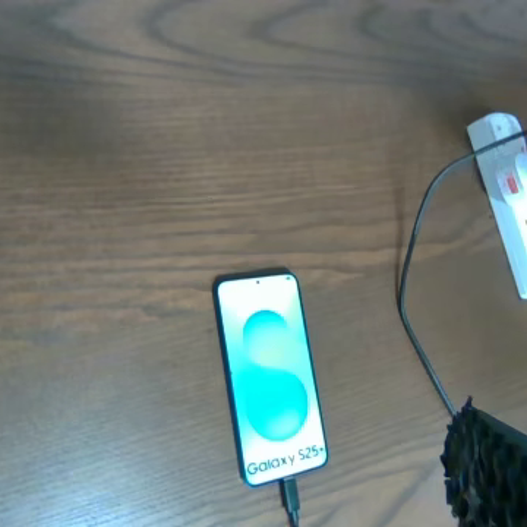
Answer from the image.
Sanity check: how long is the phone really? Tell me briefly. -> It's about 15.9 cm long.
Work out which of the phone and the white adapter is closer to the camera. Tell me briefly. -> the phone
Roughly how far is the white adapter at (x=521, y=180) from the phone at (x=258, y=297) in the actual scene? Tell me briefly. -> That's roughly 30.7 cm.
